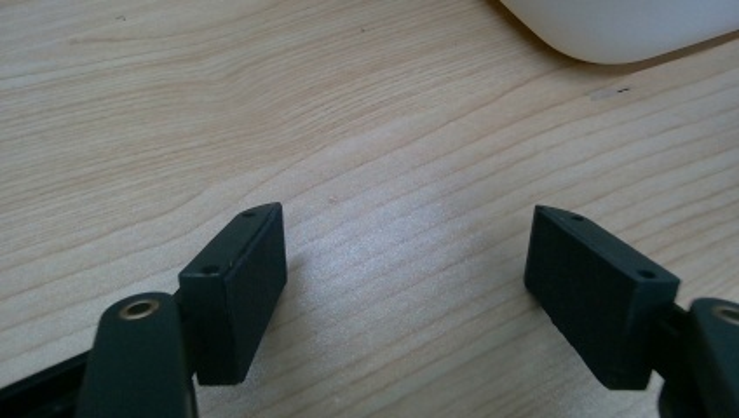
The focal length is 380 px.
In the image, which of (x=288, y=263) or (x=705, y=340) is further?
(x=288, y=263)

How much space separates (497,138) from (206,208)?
98mm

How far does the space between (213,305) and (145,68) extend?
12.4 cm

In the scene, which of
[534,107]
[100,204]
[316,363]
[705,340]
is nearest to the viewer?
[705,340]

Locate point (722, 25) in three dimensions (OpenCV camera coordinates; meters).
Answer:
(0.125, -0.065, 0.133)

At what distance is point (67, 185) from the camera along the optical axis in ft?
0.39

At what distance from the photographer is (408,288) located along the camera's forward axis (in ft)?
0.34

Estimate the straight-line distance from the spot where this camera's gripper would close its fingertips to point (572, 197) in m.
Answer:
0.06

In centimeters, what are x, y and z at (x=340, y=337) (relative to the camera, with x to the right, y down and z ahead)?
(-0.7, 3.3, 9.7)

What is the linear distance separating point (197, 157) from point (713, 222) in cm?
16.3

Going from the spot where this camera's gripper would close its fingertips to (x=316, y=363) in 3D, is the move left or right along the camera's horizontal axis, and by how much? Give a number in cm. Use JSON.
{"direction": "left", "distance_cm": 2.4}

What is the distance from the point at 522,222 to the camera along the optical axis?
114 mm

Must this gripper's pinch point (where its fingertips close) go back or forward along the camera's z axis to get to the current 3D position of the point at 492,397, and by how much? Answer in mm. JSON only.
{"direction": "back", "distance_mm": 22}

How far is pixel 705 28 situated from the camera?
0.13 meters

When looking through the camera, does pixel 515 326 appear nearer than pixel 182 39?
Yes

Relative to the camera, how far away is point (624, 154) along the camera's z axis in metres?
0.13

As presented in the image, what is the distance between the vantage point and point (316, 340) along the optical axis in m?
0.10

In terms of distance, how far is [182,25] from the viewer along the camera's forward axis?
0.520 feet

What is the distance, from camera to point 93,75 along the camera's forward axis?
14.3cm

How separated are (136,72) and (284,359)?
12.4 cm

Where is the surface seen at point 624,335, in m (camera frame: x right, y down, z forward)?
(0.042, 0.021, 0.061)

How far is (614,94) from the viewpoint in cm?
14.0

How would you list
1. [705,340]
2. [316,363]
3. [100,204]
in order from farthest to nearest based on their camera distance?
[100,204] > [316,363] > [705,340]

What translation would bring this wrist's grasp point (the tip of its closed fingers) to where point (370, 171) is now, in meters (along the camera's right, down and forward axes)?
(-0.010, -0.019, 0.010)

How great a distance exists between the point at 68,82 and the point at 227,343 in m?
0.14

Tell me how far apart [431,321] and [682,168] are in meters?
0.10

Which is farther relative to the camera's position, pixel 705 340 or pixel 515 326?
pixel 515 326
